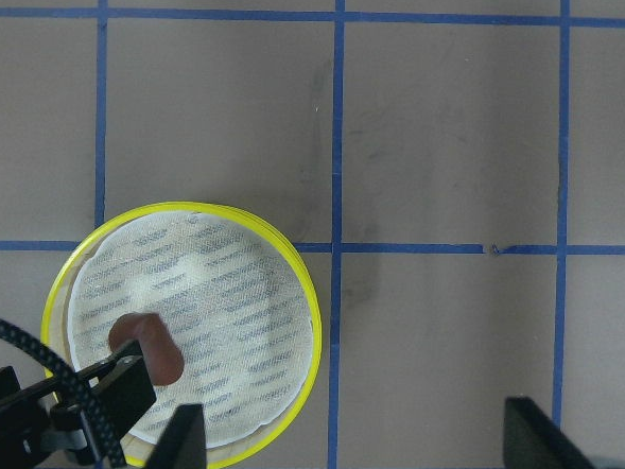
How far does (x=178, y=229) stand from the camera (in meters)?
0.423

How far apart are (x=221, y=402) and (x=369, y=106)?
0.322 metres

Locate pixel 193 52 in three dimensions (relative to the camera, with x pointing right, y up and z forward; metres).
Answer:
(-0.122, 0.188, 0.504)

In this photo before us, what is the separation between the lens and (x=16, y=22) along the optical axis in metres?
0.500

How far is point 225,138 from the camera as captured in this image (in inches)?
20.00

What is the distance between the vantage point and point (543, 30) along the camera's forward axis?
50.8 centimetres

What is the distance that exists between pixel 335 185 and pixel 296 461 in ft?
0.966

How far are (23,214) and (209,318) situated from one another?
0.243 metres

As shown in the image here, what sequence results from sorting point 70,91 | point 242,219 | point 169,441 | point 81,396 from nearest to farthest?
point 169,441 → point 81,396 → point 242,219 → point 70,91

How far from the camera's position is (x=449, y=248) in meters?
0.516

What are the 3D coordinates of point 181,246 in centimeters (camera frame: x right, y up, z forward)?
(-11.2, -1.0, 42.5)

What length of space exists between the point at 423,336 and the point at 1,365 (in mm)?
442

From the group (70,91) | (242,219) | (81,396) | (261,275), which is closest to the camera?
(81,396)

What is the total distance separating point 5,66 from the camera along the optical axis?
0.502 meters

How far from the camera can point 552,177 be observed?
51.4 cm

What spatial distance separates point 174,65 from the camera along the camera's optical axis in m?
0.505

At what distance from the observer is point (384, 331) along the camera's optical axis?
1.700 feet

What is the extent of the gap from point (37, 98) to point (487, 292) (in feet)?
1.671

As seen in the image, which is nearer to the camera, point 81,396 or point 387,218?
point 81,396

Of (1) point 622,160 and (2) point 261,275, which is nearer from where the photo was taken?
(2) point 261,275

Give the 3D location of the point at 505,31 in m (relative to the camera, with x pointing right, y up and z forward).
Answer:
(0.202, 0.213, 0.508)

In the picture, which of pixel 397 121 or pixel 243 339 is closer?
pixel 243 339

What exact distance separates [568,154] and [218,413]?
435 mm
